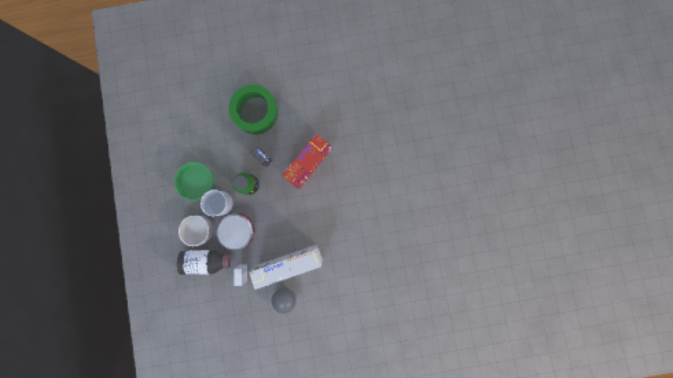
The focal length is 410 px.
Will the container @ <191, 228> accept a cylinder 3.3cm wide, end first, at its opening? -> Yes.
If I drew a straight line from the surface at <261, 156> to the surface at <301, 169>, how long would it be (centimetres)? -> 9.5
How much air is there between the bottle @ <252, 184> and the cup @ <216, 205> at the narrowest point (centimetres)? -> 2.9
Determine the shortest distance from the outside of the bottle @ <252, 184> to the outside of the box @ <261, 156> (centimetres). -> 3.4
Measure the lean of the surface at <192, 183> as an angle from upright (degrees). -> 90
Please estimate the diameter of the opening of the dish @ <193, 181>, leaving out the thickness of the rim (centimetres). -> 8.7
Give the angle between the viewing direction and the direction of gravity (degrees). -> 2
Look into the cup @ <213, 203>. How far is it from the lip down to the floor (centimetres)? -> 6.3
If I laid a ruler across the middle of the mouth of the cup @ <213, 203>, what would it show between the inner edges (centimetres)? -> 5.6
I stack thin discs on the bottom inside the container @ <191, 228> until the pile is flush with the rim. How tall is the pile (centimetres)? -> 3.5
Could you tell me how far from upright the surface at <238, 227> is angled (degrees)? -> 90
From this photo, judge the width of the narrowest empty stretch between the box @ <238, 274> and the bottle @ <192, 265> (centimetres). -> 1.9
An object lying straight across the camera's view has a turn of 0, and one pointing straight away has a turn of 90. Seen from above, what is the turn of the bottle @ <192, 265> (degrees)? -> 2
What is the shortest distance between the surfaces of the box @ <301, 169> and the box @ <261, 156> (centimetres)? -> 4.9
